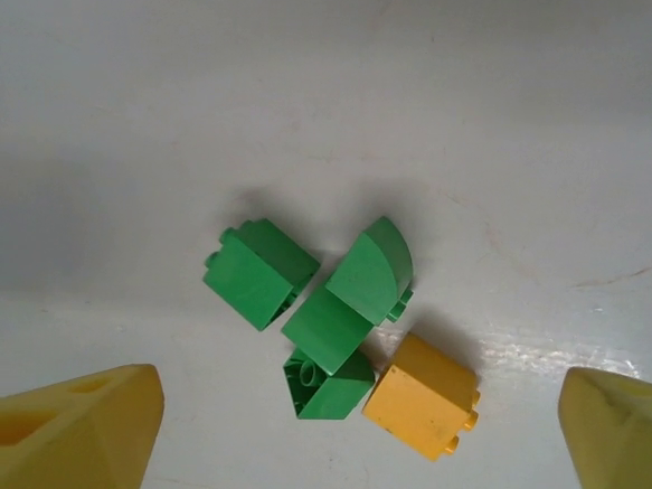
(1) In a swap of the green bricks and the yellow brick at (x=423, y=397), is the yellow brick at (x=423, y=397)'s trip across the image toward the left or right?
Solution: left
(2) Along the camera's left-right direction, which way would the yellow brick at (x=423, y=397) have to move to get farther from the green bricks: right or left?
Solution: right
